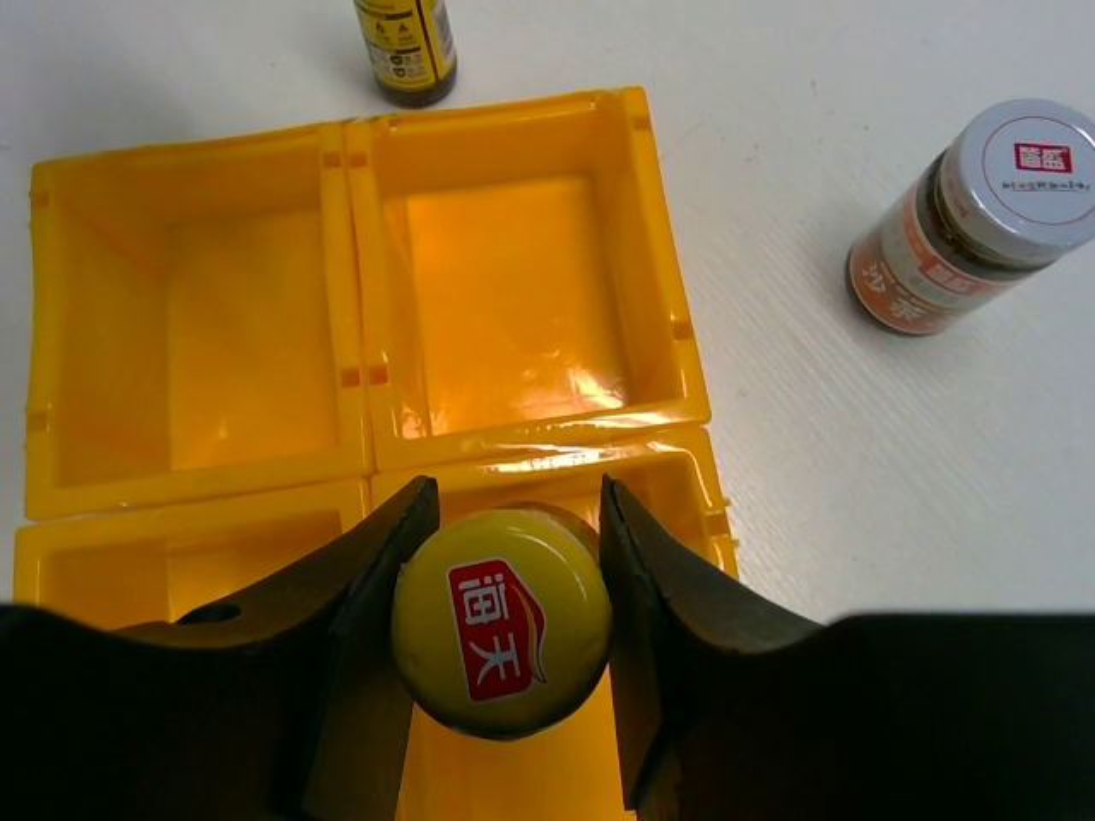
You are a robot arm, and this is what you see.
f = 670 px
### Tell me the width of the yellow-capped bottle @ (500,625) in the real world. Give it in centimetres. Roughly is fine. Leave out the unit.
3

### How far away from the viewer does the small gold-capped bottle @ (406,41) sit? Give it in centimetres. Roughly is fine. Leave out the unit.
31

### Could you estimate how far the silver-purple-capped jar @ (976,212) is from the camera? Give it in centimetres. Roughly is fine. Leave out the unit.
24

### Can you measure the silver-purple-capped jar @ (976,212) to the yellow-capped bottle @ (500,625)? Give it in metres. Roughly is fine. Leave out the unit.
0.24

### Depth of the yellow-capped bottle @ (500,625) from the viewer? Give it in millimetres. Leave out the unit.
96

